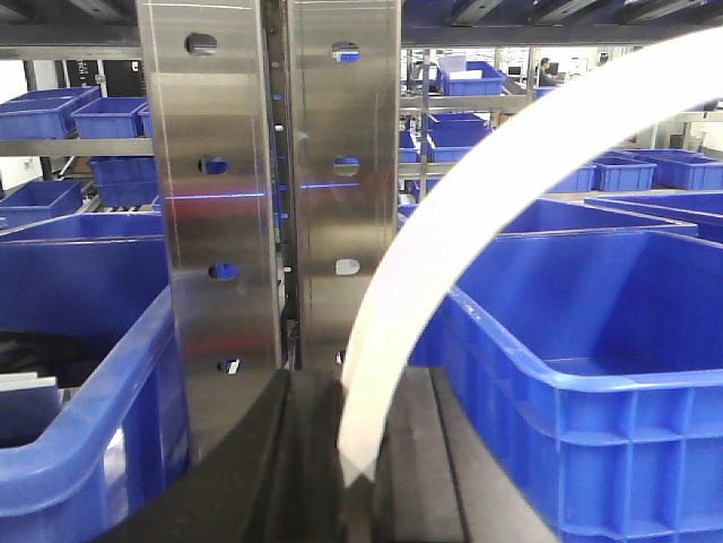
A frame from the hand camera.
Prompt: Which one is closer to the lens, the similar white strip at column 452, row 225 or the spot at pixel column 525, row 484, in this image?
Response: Looks like the similar white strip at column 452, row 225.

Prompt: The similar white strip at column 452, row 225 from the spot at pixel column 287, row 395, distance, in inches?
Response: Best guess: 1.7 inches.

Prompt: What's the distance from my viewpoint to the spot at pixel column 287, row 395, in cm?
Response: The spot at pixel column 287, row 395 sits about 10.4 centimeters away.

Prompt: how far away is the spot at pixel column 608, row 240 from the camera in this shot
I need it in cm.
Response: Estimated at 67.0 centimeters.

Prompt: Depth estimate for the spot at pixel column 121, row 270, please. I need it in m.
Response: Roughly 0.662 meters.

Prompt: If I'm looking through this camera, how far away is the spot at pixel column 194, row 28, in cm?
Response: 22.3 centimeters.

